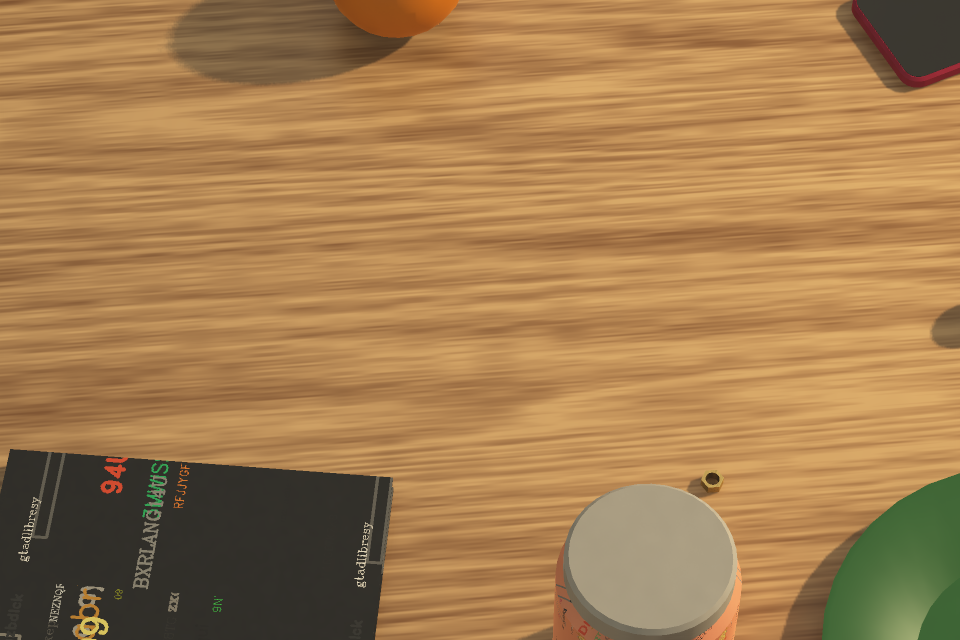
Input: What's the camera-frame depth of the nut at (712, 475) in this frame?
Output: about 128 cm
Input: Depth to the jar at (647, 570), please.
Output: about 112 cm
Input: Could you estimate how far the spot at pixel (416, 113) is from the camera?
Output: about 141 cm
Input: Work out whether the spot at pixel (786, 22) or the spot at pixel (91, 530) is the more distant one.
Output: the spot at pixel (786, 22)
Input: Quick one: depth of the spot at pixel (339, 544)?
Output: about 125 cm
